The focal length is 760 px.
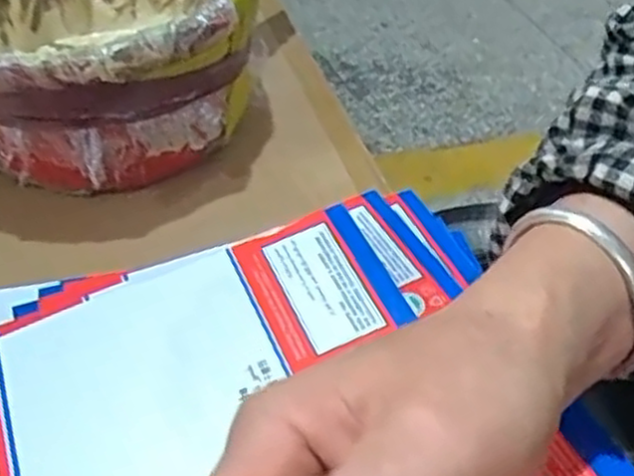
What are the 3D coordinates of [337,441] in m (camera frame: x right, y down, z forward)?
(0.005, 0.047, 0.179)

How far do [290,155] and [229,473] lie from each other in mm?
293

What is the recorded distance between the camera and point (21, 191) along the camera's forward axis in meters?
0.410

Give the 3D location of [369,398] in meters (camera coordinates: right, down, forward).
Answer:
(0.012, 0.037, 0.178)

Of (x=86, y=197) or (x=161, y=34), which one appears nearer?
(x=161, y=34)

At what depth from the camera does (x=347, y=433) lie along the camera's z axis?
17.8 cm

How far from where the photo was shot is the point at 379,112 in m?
1.919

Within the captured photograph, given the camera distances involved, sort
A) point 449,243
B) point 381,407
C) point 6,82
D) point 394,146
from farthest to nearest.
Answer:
point 394,146
point 449,243
point 6,82
point 381,407

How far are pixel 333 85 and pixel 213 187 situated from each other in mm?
1659

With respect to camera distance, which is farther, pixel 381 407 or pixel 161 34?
pixel 161 34

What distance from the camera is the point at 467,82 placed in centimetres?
201.7

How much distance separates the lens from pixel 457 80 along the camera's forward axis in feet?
6.670

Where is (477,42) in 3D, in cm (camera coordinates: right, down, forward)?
(46.5, -56.8, 217.4)

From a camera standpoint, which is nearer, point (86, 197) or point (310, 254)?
point (310, 254)

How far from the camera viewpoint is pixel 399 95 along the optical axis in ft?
6.528

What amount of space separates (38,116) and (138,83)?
0.051 meters

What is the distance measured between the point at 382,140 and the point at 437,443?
169.3cm

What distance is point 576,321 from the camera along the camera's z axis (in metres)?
0.218

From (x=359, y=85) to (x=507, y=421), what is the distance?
193.9cm

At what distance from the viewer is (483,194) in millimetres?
1613

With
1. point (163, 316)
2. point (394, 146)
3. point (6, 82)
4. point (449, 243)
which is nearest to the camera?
point (163, 316)

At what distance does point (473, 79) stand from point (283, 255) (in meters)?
1.799

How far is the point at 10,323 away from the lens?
0.344 meters
